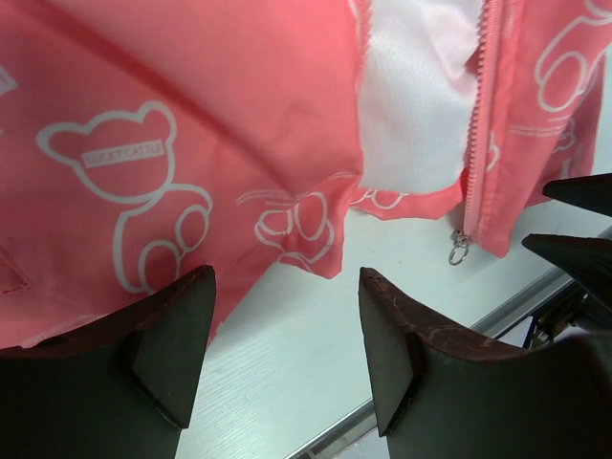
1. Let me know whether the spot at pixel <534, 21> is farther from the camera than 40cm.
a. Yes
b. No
b.
